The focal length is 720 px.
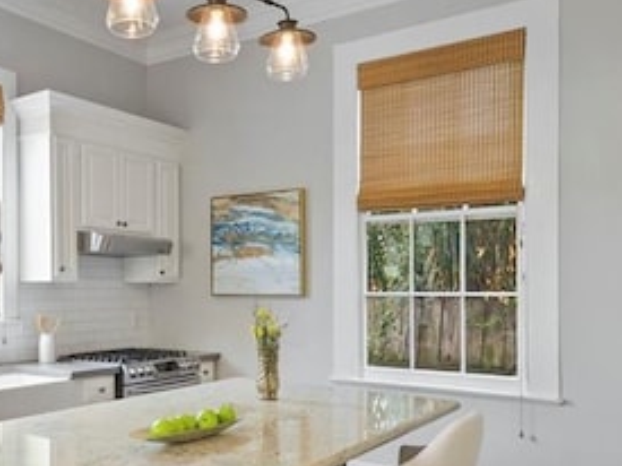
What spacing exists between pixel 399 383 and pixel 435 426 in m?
0.32

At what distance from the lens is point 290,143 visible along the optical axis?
4.75 m

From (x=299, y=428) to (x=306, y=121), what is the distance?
2.78 metres

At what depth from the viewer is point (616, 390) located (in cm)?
382

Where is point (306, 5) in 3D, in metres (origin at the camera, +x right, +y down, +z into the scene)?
(-0.06, -1.41, 4.67)

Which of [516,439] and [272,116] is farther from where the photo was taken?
[272,116]

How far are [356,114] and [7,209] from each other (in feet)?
7.14

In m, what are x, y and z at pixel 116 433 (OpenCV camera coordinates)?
(-0.58, 0.60, 2.06)

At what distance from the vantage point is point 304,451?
1946 millimetres

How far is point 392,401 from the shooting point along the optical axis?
2803 millimetres

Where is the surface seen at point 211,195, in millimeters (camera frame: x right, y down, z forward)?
(-709, -258, 5011)

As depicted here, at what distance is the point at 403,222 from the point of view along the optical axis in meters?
4.41

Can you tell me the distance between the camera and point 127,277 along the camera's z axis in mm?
5003

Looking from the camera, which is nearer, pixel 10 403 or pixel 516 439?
pixel 10 403

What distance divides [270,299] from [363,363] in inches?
29.1

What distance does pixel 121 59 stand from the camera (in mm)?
5132

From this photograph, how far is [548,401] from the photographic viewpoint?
395cm

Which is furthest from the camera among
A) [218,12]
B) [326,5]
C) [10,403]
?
[326,5]

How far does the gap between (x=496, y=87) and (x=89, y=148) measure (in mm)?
2346

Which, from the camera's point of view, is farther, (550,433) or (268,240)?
(268,240)

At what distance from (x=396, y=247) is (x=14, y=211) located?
90.3 inches

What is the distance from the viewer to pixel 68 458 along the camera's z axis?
175 cm

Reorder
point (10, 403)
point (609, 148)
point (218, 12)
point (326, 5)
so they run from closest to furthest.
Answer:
point (218, 12)
point (10, 403)
point (609, 148)
point (326, 5)
